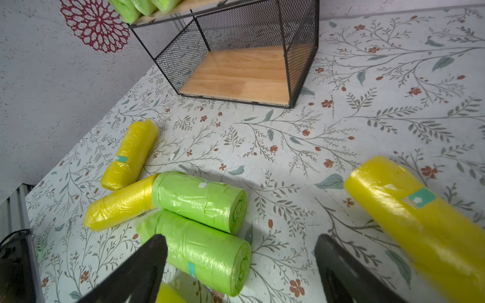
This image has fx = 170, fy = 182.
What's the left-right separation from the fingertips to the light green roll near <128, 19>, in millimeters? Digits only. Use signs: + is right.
-199
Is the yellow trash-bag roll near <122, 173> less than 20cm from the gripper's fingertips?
No
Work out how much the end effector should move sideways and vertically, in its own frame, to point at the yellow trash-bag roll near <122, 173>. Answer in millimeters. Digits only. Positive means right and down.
-212, 83
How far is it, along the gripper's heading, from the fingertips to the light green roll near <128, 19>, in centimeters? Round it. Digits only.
30
